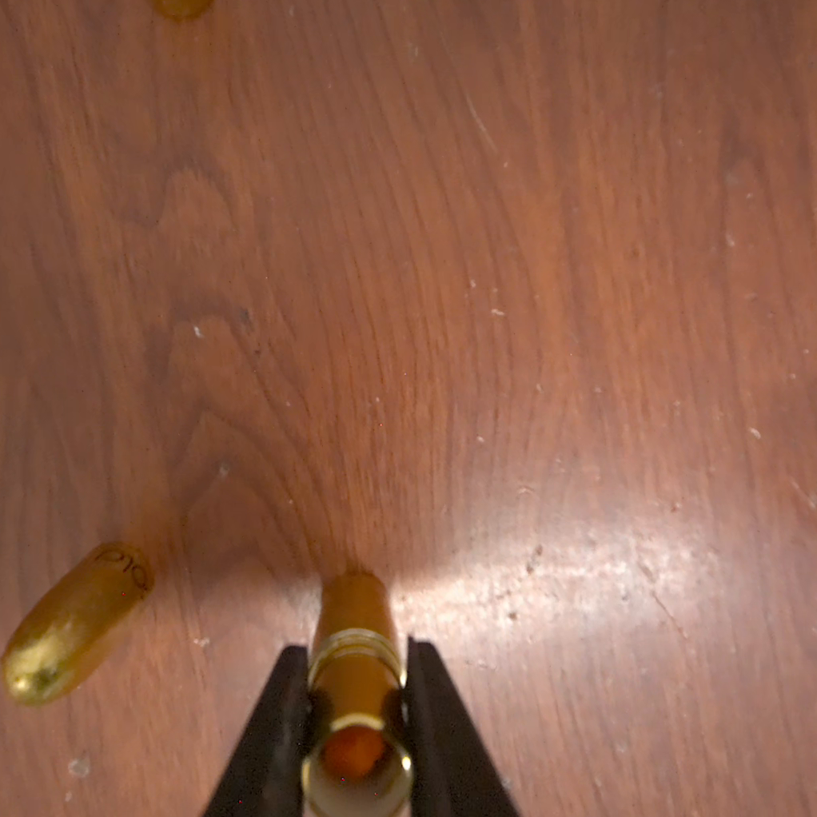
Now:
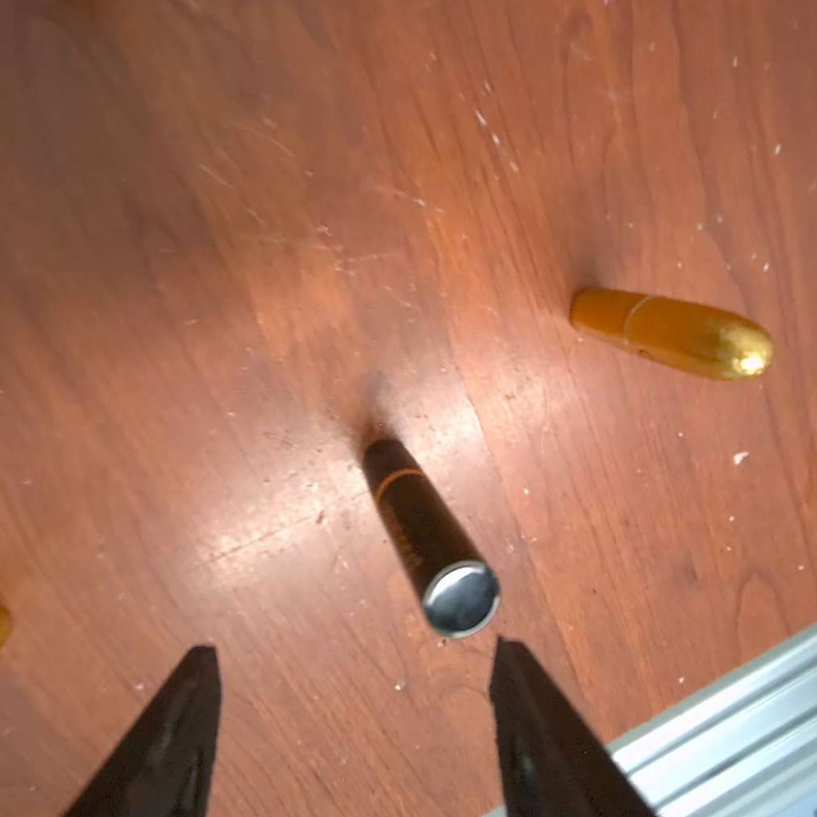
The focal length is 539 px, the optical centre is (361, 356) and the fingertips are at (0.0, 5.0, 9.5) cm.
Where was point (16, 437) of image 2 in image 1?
[492, 374]
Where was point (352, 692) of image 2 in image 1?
out of view
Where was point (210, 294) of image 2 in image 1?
[785, 270]
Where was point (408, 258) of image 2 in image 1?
out of view
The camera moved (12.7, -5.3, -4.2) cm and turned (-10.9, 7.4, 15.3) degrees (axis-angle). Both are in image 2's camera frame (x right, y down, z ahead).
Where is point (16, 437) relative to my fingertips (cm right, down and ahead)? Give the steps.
In image 1: (492, 374)
Lens distortion: small
Without the rotation = (492, 374) rotated by (10.9, -7.4, -15.3) degrees = (409, 247)
Shift in x = 409 − 16 = 393 px
Pixels from centre = 409 − 361 = 48 px
Depth = (focal length × move right − pixels from centre × move ahead) ÷ shift = (539 × 12.7 − 48 × (-4.2)) ÷ 393 = (6845.3 − (-201.6)) ÷ 393 = 7046.9 ÷ 393 = 17.9 cm
Right of the camera ≈ -11.5 cm
Down from the camera ≈ 2.5 cm
Offset = (right, down, depth) − fingertips = (-11.5, 2.5, 17.9) − (0.0, 5.0, 9.5) = (-11.5, -2.5, 8.4) cm
Is that point where the fingertips would close? no
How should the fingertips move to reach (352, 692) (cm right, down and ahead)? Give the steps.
In image 1: out of view, so can't triangulate
Depth by eye ≈ 22.5 cm
Right of the camera ≈ -0.4 cm
Down from the camera ≈ 13.1 cm
Offset = (right, down, depth) − fingertips = (-0.4, 13.1, 22.5) − (0.0, 5.0, 9.5) = (-0.4, 8.1, 13.0) cm
Is that point where the fingertips would close? no
